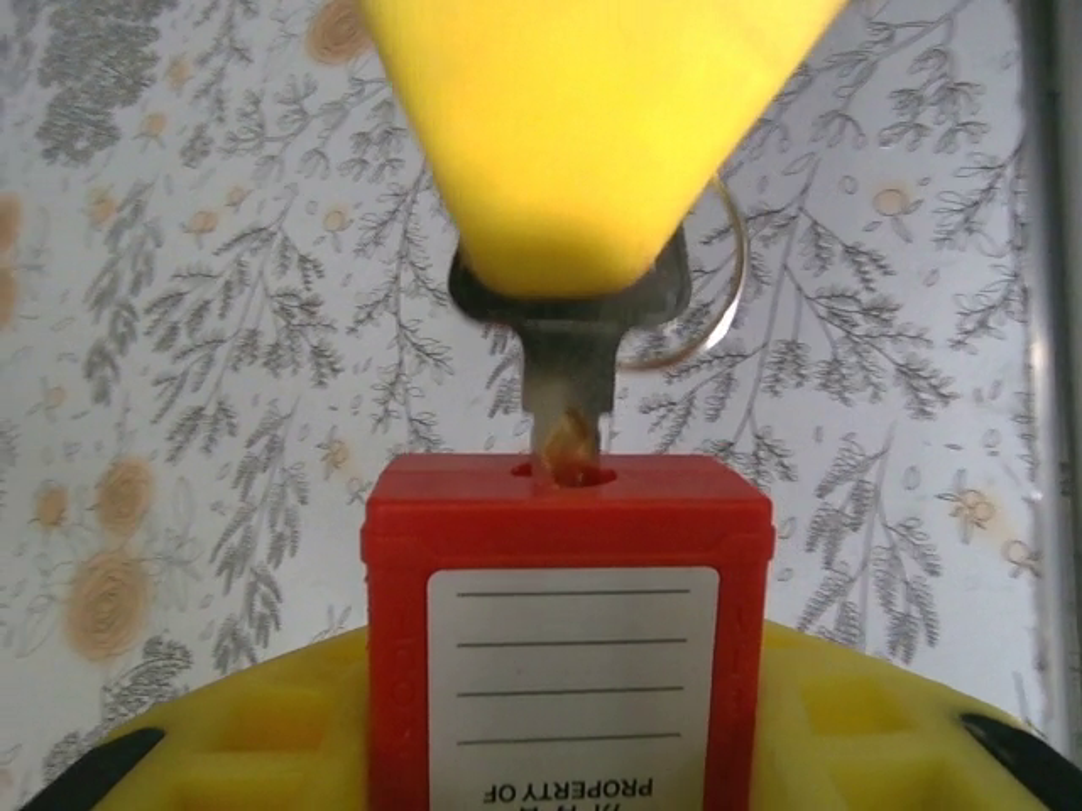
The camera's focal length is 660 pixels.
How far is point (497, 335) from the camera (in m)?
0.232
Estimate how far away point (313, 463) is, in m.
0.240
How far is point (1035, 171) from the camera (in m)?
0.194
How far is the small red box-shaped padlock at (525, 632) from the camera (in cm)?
6.4
